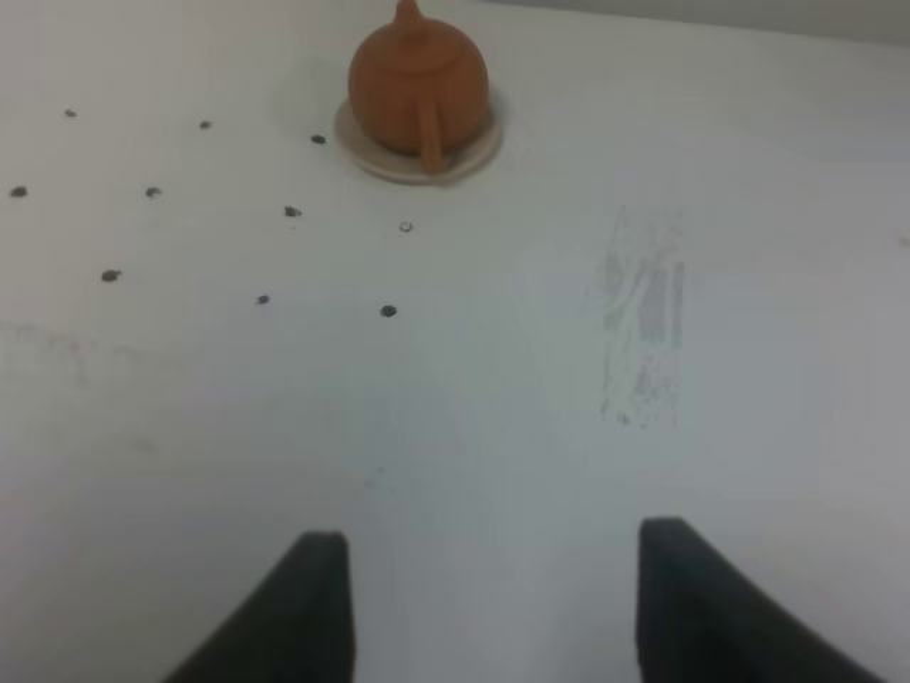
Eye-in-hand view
- Give the depth of the brown teapot at (420, 80) relative to the camera. Answer in millimeters. No need to be exact. Digits only.
= 506
- Are you pointing at the brown teapot at (420, 80) closely enough that the miss is under 40 millimeters?
= yes
